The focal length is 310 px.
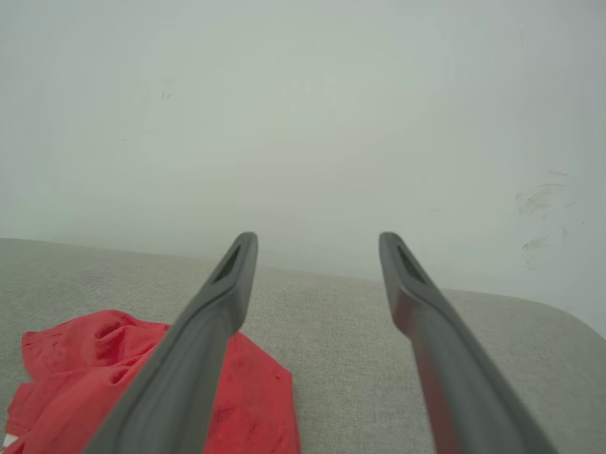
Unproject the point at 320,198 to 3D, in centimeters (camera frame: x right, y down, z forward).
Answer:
(3.6, -5.9, 61.8)

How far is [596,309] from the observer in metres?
0.605

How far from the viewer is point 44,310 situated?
1.143 ft

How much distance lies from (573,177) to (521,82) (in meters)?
0.201

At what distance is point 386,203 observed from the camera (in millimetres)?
601

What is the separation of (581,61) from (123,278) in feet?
2.580

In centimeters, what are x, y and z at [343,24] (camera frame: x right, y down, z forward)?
(6.9, -34.3, 50.9)

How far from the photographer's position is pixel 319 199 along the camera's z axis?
2.033 ft

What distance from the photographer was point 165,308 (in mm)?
364

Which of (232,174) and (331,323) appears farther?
(232,174)

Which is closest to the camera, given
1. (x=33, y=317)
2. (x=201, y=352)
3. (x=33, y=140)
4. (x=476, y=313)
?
(x=201, y=352)

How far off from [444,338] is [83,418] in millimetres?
185

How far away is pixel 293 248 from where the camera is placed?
66.7cm

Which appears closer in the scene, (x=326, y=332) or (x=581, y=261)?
(x=326, y=332)

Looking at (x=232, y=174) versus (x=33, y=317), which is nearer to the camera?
(x=33, y=317)

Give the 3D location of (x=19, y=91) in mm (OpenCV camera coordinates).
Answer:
(-604, -289, 647)

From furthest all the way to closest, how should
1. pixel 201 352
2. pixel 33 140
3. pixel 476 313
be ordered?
1. pixel 33 140
2. pixel 476 313
3. pixel 201 352

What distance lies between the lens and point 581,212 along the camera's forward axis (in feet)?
1.796

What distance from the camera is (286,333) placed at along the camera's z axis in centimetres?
33.3

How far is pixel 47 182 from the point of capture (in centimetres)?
71.5

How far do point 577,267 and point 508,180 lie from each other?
0.241 metres

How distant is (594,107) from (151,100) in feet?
2.645

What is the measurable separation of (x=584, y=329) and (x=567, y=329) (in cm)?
3.6
